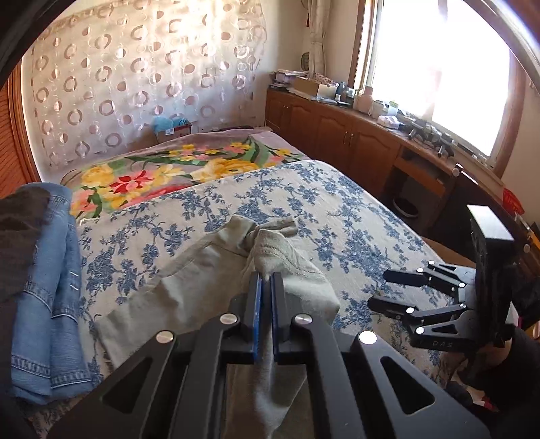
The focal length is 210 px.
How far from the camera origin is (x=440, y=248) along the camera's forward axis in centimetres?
54.3

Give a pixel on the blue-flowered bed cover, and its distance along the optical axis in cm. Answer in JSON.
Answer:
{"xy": [336, 216], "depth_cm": 31.8}

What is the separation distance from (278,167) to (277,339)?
1.231ft

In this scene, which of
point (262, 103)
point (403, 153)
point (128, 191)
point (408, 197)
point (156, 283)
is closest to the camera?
point (156, 283)

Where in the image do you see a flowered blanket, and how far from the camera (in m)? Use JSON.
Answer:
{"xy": [168, 168], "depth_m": 0.910}

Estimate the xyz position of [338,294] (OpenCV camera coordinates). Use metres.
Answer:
(0.079, 0.079, 0.217)

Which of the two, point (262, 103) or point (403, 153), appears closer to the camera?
point (403, 153)

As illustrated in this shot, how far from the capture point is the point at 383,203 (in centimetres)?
133.3

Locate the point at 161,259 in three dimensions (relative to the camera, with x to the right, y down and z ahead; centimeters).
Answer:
(-13.0, 4.3, 22.6)

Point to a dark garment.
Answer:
(17, 237)

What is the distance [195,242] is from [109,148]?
1.867 meters

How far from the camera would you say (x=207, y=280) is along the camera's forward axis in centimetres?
20.9

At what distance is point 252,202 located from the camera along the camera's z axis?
0.322 m

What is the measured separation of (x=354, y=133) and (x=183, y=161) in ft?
3.688

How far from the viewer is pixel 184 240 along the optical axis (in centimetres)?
25.1

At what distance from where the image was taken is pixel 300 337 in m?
0.072

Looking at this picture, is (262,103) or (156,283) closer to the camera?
(156,283)

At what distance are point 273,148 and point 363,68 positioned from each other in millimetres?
1323

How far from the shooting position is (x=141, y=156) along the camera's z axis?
3.159 feet

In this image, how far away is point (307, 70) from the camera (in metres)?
1.698
